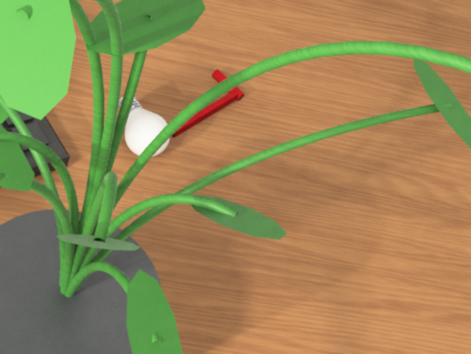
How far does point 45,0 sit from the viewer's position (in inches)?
12.13

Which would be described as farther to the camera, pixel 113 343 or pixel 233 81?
pixel 113 343

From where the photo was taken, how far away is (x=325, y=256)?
27.59 inches

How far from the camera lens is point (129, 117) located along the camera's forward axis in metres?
0.70

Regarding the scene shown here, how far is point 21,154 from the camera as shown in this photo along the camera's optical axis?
43.3cm

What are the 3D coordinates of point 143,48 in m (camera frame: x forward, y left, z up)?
(0.396, 0.031, 0.043)

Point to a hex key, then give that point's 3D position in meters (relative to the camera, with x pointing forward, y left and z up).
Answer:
[213, 106], at (0.739, 0.013, 0.043)

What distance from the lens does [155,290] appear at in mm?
457

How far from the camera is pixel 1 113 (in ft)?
1.69

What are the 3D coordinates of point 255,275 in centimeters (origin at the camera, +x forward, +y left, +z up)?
(67.8, -1.1, -5.6)

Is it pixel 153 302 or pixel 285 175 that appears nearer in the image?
pixel 153 302

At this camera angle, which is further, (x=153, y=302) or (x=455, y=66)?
(x=153, y=302)

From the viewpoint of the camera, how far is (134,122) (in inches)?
27.21

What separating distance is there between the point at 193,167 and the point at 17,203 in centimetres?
11.0

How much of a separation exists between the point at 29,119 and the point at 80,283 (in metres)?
0.17

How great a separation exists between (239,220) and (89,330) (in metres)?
0.12

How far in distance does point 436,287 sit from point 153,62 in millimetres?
224

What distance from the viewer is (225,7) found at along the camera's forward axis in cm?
80.6
